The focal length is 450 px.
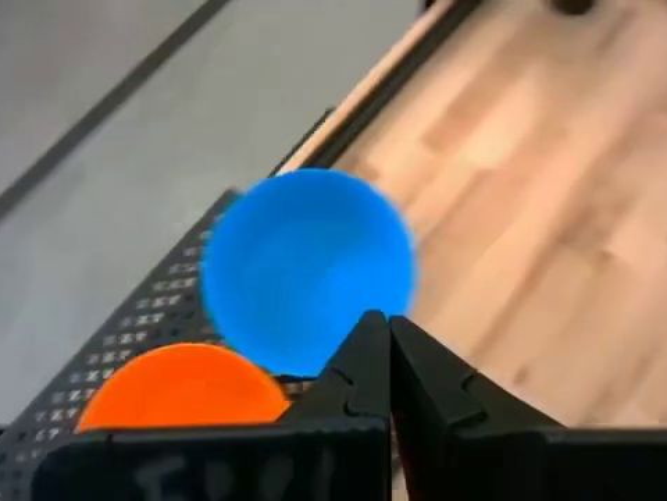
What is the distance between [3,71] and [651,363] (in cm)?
213.3

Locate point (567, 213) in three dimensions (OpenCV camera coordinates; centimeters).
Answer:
(23.8, -3.7, 44.6)

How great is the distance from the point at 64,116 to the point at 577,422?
1.790m

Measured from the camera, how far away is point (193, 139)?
59.52 inches

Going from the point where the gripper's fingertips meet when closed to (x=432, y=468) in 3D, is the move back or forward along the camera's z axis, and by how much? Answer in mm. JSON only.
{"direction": "back", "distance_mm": 41}

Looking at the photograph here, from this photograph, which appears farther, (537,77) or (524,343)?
(537,77)

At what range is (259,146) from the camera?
1.474 metres

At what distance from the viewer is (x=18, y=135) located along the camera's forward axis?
1.599 m

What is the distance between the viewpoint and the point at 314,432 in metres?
0.036

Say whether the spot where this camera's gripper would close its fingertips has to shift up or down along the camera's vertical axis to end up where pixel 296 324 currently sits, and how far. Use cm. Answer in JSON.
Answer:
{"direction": "down", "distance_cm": 2.7}

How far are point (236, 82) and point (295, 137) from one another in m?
0.312

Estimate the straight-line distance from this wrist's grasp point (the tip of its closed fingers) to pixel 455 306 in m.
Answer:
0.339

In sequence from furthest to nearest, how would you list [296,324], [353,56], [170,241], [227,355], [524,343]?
[353,56] > [170,241] > [524,343] > [296,324] > [227,355]

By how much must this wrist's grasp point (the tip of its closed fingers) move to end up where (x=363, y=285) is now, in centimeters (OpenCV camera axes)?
(0.4, 0.2, 17.4)

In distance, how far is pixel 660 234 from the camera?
42.9 centimetres

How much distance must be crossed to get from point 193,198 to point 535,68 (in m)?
1.155

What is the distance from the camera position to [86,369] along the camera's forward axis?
1.009ft

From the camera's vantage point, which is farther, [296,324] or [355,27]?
[355,27]

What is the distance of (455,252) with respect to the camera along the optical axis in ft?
1.464

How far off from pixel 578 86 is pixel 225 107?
126.5 centimetres

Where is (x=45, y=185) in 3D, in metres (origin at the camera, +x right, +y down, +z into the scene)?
(-0.956, -0.215, 1.521)

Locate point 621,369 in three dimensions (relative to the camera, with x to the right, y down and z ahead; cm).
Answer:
(26.3, 10.8, 39.6)

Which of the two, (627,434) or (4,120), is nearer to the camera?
(627,434)

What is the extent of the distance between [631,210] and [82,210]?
1.518 m

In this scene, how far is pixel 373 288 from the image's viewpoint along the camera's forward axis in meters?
0.278

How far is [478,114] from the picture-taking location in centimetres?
48.9

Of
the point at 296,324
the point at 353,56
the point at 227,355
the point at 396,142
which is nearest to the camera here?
the point at 227,355
